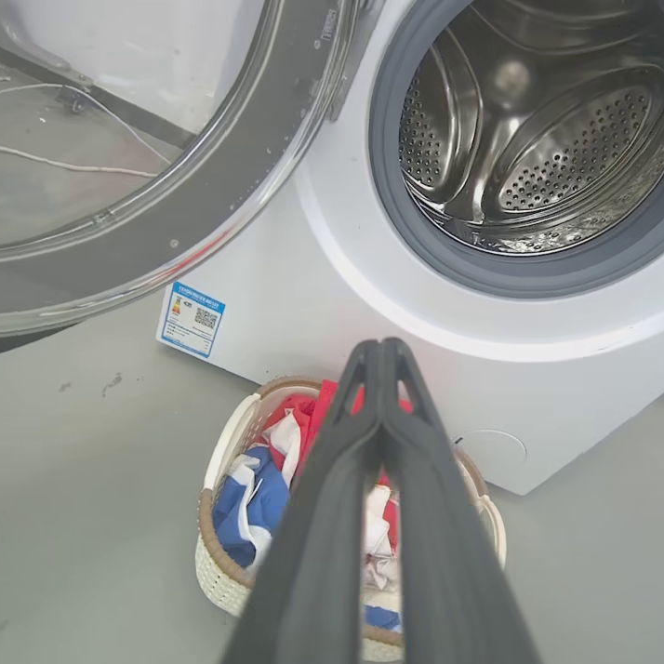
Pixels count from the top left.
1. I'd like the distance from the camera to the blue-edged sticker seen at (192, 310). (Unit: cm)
Approx. 58.3 centimeters.
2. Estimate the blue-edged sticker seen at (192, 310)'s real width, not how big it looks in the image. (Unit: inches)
Approx. 2.8 inches.
